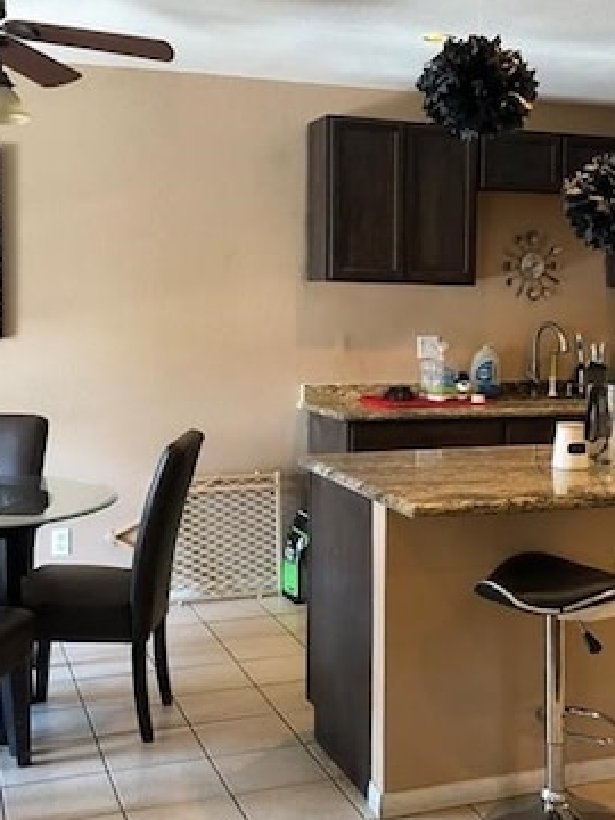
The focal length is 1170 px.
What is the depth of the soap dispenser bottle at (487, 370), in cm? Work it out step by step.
Opposite edges: (485, 344), (485, 395)
True size ≈ 24.9 cm
Size in the image = 395 - 344 = 51 px
Distance = focal length × true size / size in the image = 1170 × 24.9 / 51 = 571.2 cm
